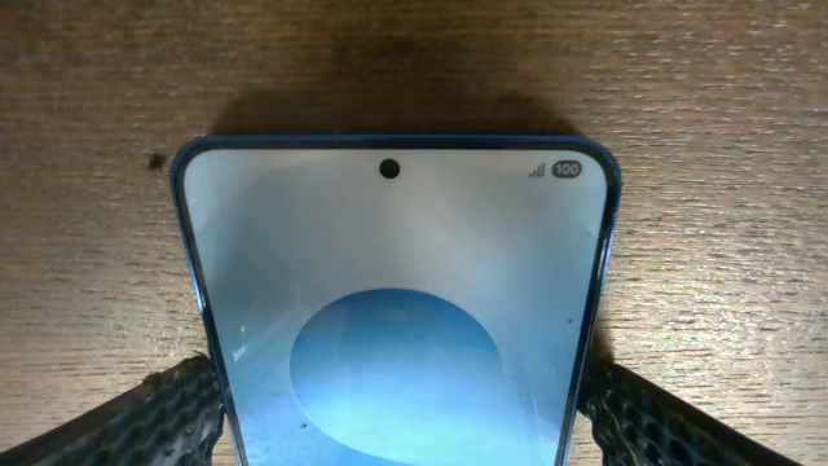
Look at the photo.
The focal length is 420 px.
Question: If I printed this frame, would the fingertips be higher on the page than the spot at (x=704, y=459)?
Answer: yes

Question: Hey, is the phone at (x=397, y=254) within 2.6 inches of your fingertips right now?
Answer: yes

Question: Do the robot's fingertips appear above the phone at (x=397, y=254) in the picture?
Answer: no

